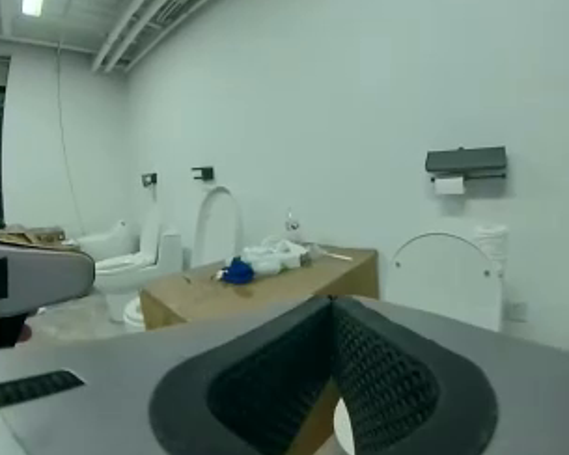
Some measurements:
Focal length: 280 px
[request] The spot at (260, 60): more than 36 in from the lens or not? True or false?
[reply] True.
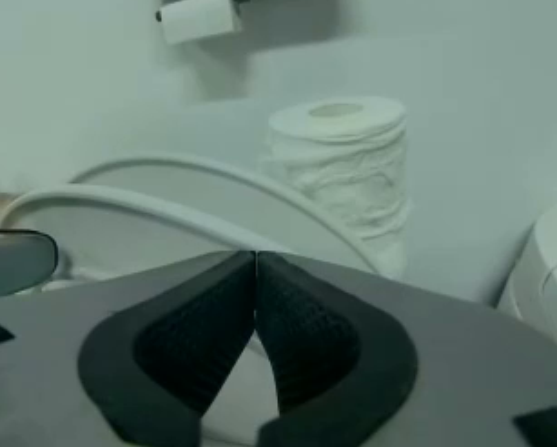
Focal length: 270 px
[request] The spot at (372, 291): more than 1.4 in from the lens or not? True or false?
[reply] True.
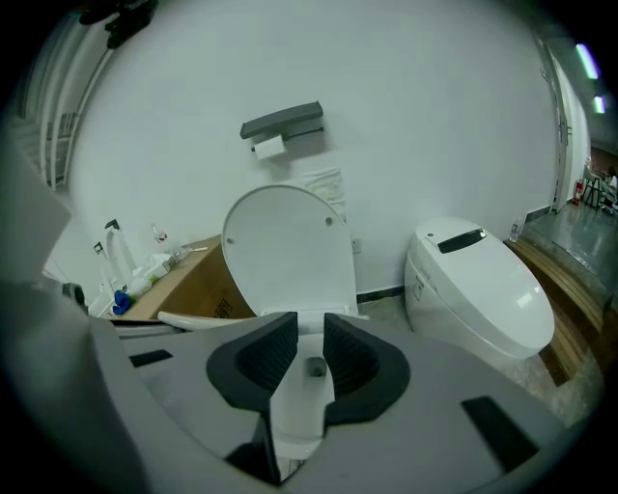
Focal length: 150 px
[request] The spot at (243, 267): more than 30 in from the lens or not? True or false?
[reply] False.
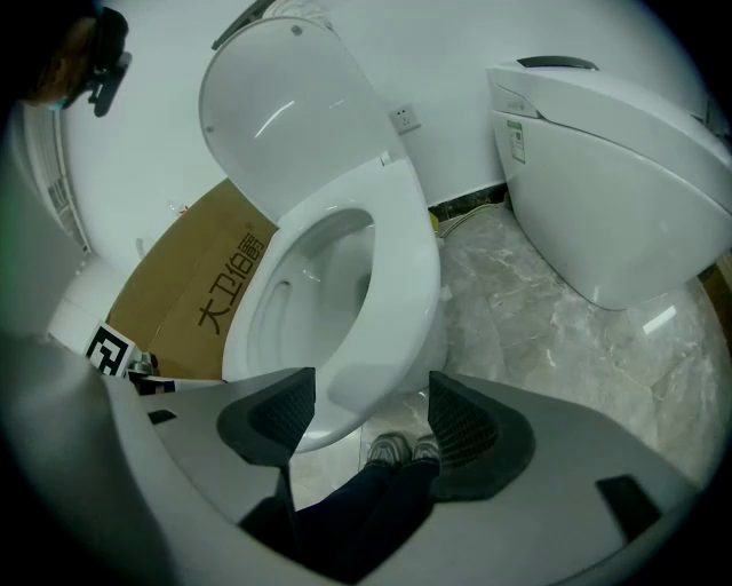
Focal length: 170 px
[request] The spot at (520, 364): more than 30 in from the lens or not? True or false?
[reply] False.
